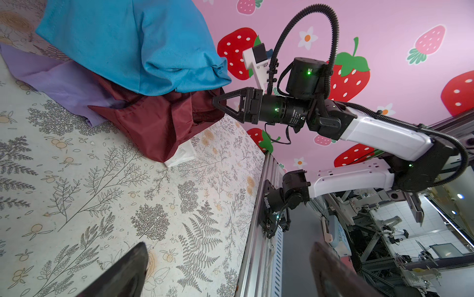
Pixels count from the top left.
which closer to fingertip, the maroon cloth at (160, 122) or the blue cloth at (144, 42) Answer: For the maroon cloth at (160, 122) versus the blue cloth at (144, 42), the item nearer the tool tip is the maroon cloth.
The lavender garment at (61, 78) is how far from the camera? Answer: Relative to the camera, the lavender garment sits at a depth of 256 millimetres.
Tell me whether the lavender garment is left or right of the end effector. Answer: To line up with the lavender garment, the gripper must shift left.
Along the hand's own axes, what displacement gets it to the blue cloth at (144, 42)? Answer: The TCP reaches the blue cloth at (144, 42) after a tool-frame translation of 133 millimetres left, 117 millimetres up and 247 millimetres forward.
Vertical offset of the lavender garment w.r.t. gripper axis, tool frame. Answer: According to the wrist camera, the lavender garment sits relative to the claw's center line at 71 millimetres up.
